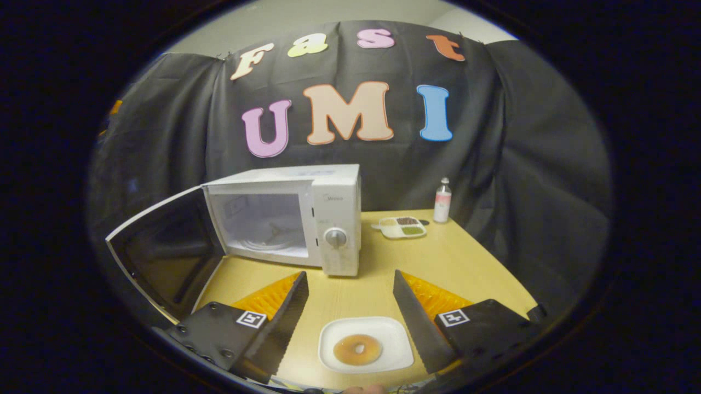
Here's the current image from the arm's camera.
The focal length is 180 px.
Of the small bottle at (442, 200) and the white microwave at (334, 219), is the latter farther from the camera? -> No.
Of the table at (465, 257) and the point at (302, 146), is the latter farther from the camera? -> Yes.
Of the point at (452, 99) and the point at (417, 274), is the latter farther from the camera? -> No.
Of the point at (306, 174) and the point at (286, 234), is the latter farther from the camera? -> Yes.
In this picture, how far from the camera is the point at (322, 283)? In centimeters, please. A rough figure will do. -> Approximately 38 cm.
